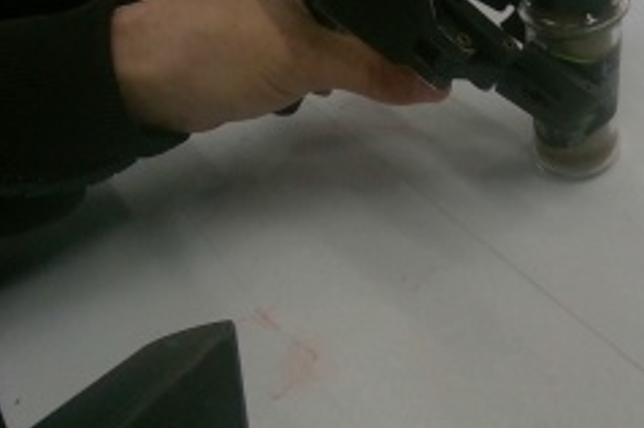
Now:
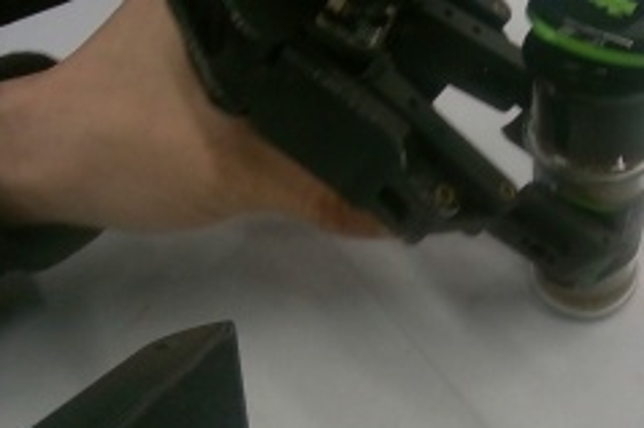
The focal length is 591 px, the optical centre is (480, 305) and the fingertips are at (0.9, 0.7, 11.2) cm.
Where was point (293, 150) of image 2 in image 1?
[350, 17]
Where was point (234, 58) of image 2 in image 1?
out of view
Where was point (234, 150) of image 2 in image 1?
[299, 34]
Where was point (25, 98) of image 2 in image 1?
[141, 11]
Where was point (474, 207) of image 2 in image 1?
[486, 55]
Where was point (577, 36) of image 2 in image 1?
out of view
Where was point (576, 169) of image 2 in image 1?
[560, 27]
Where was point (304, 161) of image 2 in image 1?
[358, 26]
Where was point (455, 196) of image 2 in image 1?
[472, 42]
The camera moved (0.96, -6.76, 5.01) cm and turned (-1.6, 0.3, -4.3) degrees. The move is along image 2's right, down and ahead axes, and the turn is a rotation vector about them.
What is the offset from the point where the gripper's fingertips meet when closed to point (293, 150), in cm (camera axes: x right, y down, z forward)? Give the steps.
Match in image 1: (350, 17)
Lens distortion: small
Without the rotation = (350, 17) rotated by (1.6, -0.3, 4.3) degrees = (368, -13)
Parallax in y = -13 − 150 = -163 px
Pixels from centre = -13 − 305 = -318 px
Depth = (focal length × move down − pixels from centre × move ahead) / parallax = (591 × (-6.76) − (-318) × 5.01) / (-163) = (-3995.16 − (-1593.18)) / (-163) = -2401.98 / (-163) = 14.7 cm
Right of the camera = (x − centre x) × depth / focal length = (293 − 480) × 14.7 / 591 = -4.7 cm
Down from the camera = (y − centre y) × depth / focal length = (150 − 305) × 14.7 / 591 = -3.9 cm
Offset = (right, down, depth) − fingertips = (-4.7, -3.9, 14.7) − (0.9, 0.7, 11.2) = (-5.6, -4.6, 3.5) cm
Is that point where the fingertips would close? no
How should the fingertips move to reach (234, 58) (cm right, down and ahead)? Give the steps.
Match in image 1: out of view, so can't triangulate
Depth by eye ≈ 13.1 cm
Right of the camera = (x − centre x) × depth / focal length = (234 − 480) × 13.1 / 591 = -5.5 cm
Down from the camera = (y − centre y) × depth / focal length = (58 − 305) × 13.1 / 591 = -5.5 cm
Offset = (right, down, depth) − fingertips = (-5.5, -5.5, 13.1) − (0.9, 0.7, 11.2) = (-6.4, -6.2, 1.9) cm
Is that point where the fingertips would close? no
